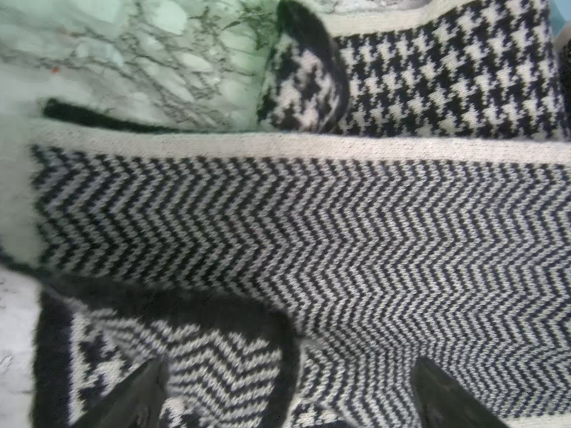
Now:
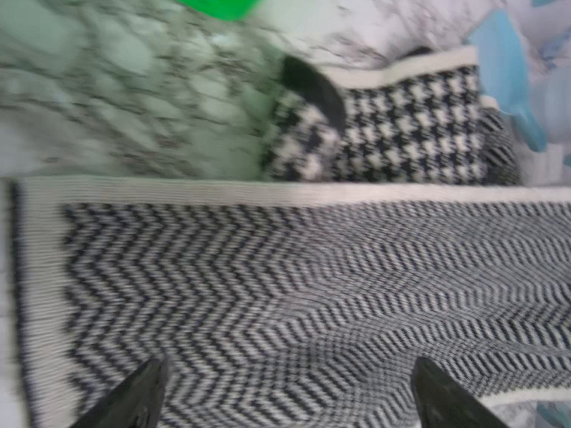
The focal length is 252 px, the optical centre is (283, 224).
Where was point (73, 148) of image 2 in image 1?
[125, 100]
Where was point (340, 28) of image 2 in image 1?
out of view
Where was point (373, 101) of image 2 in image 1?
[413, 41]
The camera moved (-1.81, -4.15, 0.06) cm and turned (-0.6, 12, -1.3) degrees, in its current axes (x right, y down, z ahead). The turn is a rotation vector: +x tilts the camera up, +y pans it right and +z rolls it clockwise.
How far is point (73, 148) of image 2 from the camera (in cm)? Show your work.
In image 1: (125, 100)
Lens distortion: small, but non-square pixels can throw off triangulation
Estimated depth ≈ 13.8 cm
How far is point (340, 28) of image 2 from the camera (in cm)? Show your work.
In image 1: out of view, so can't triangulate
Estimated depth ≈ 22.9 cm
